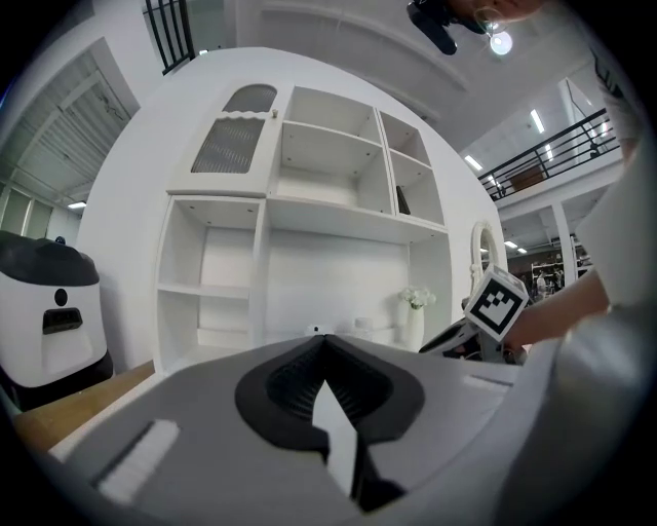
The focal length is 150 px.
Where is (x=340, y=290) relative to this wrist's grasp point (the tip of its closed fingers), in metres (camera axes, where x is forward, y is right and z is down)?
(0.536, 0.063, 0.078)

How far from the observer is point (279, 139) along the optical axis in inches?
16.86

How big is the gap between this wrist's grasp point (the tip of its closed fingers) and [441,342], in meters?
0.26

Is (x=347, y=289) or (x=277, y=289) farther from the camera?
(x=347, y=289)

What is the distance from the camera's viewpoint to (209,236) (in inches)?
21.33

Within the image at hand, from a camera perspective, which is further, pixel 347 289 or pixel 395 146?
pixel 395 146

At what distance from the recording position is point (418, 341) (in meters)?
0.54

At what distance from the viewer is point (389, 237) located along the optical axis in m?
0.66

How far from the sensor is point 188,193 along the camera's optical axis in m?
0.32

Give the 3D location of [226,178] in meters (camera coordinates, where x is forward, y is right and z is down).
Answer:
(0.340, -0.254, -0.212)

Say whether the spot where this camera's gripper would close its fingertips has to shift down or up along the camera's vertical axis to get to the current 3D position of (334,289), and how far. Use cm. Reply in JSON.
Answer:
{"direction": "down", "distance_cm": 7.2}

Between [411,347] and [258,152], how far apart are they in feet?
2.92

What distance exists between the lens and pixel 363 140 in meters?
0.50

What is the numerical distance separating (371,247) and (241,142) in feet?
2.14

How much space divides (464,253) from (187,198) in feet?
5.12

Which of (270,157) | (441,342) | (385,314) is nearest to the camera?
(441,342)

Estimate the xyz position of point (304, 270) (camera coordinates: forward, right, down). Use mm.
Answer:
(621, -77, 46)

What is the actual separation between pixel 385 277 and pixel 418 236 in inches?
9.52

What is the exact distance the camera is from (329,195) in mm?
691

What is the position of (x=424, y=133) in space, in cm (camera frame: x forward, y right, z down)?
(108.3, 97.2, -121.5)

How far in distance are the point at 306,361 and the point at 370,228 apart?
54.5cm

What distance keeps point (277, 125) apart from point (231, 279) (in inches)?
22.52

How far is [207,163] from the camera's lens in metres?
0.33

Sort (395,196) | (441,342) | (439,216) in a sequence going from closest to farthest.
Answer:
(441,342) → (395,196) → (439,216)

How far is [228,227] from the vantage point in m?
0.55

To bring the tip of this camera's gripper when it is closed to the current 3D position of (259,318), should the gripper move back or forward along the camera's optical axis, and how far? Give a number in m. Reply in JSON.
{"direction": "forward", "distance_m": 0.293}

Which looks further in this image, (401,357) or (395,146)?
(395,146)
